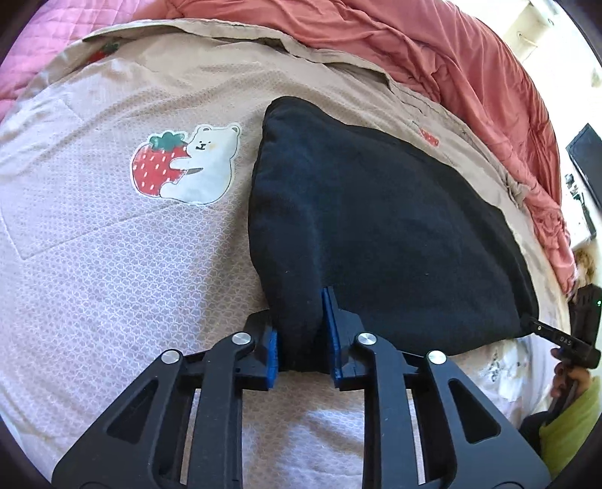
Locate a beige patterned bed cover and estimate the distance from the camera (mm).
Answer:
[112,263], 101 mm

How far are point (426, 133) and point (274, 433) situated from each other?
446mm

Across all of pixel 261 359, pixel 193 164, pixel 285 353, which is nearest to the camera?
pixel 261 359

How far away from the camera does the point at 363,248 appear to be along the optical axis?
0.456 ft

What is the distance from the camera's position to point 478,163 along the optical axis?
441 millimetres

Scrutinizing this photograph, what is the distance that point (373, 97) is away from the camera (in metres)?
0.329

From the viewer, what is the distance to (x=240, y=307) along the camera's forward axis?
120mm

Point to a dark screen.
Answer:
(587, 158)

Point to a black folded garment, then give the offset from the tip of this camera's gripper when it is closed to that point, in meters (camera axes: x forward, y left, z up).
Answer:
(376, 225), offset (0.019, -0.051, 0.044)

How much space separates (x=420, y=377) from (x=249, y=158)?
18.0cm

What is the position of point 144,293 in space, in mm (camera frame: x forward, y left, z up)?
(102, 84, -29)

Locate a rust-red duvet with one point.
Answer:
(452, 56)

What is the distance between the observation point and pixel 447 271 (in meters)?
0.160

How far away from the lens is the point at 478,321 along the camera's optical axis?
148mm

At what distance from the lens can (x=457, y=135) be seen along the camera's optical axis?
0.425 meters

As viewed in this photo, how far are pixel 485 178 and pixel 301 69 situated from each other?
490 mm

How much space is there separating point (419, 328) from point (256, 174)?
14.6 centimetres

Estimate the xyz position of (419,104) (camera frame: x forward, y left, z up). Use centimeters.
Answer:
(41.1, -27.2, 30.9)

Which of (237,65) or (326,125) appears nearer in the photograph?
(326,125)

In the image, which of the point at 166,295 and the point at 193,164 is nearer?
the point at 166,295

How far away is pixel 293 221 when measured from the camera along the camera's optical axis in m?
0.124
